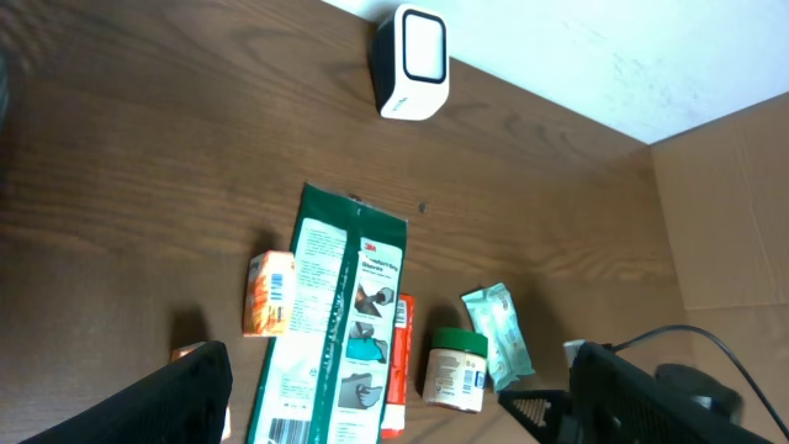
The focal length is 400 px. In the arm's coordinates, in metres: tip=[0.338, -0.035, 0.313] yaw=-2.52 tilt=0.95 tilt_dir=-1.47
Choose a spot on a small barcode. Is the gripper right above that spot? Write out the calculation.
Small barcode: at (401, 322)
Going straight down, the gripper lands at: (185, 357)
Gap right in the image ≈ 0.221 m
Gap up in the image ≈ 0.041 m
Image right, in the arm's axes = (cos(yaw), sin(yaw)) = (cos(-2.52), sin(-2.52)) = (-0.813, -0.582)
Image up, in the arm's axes = (-sin(yaw), cos(yaw)) = (0.582, -0.813)
Move = gap right · image right + gap up · image up = 0.221 · (-0.813, -0.582) + 0.041 · (0.582, -0.813) = (-0.156, -0.162) m
Goal = tip + move = (0.338, -0.035) + (-0.156, -0.162) = (0.182, -0.197) m
Distance to move = √((-0.156)² + (-0.162)²) = 0.225 m
Lined up (within 0.02 m)? 0.225 ≥ 0.02, so no
